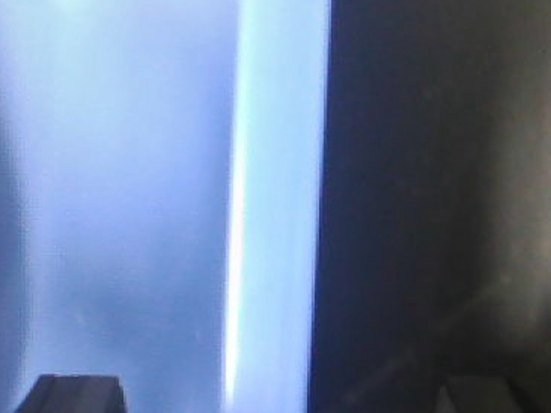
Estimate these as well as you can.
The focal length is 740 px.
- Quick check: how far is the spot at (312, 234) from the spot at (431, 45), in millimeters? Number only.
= 52
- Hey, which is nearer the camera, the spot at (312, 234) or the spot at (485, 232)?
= spot at (312, 234)
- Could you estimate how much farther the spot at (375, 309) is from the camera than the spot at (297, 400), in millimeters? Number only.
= 35
